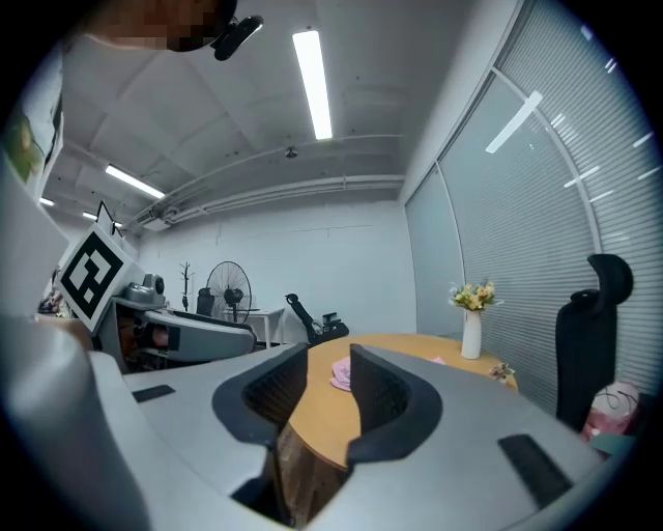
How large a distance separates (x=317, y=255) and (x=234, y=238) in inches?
72.56

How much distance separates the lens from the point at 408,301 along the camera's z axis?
2.366 metres

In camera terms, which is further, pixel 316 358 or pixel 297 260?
pixel 297 260

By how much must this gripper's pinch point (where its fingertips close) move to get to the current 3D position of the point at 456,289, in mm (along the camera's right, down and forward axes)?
(649, 57, 538)

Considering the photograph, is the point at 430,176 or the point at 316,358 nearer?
the point at 316,358

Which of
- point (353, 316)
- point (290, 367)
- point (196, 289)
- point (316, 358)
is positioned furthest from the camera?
point (196, 289)

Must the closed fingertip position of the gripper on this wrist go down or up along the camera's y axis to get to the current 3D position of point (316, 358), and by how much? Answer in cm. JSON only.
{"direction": "down", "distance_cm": 42.8}

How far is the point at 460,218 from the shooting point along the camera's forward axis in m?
1.146

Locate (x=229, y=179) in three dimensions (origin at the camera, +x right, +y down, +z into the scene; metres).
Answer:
(-2.048, -1.841, 2.699)

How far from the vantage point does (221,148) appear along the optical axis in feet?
7.448

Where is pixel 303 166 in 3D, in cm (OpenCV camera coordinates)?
(-47.1, -195.8, 268.6)

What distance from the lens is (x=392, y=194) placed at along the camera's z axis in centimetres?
275.0

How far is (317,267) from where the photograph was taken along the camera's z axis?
2700 mm

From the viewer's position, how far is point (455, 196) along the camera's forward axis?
116.5cm

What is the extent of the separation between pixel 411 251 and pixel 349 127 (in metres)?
2.363

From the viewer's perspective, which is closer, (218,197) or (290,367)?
(290,367)

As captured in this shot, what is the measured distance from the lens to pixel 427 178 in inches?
62.89

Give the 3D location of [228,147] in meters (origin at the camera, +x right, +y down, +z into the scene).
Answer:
(-1.935, -2.350, 2.299)

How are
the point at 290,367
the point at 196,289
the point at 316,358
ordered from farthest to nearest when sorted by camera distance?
the point at 196,289 → the point at 316,358 → the point at 290,367

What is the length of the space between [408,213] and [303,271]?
2045 mm

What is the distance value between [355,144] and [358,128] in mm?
305

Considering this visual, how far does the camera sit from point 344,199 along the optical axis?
2850 millimetres

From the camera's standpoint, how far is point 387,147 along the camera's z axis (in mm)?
2231

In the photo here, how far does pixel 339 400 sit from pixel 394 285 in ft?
7.509

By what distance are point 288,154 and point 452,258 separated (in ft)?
7.594

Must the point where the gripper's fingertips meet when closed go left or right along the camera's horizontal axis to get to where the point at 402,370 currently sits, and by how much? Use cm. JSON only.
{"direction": "right", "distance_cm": 4.5}

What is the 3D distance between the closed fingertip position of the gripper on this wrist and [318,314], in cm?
258.6
